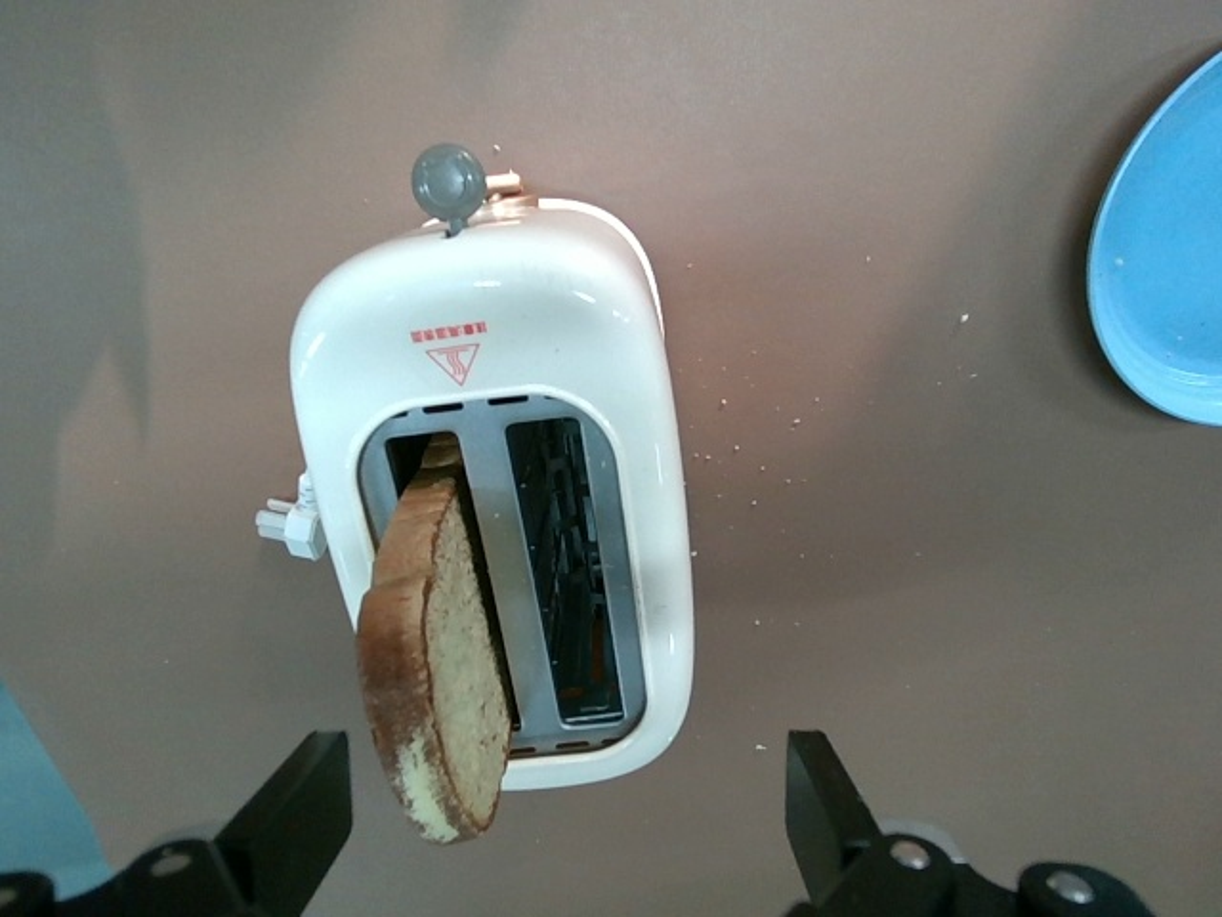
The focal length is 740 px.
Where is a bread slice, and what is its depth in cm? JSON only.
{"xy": [430, 677], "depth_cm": 20.5}
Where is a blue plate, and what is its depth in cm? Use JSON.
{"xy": [1156, 243], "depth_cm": 37.6}
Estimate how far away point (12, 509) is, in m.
0.429
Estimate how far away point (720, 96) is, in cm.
35.3
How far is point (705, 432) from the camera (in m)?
0.417
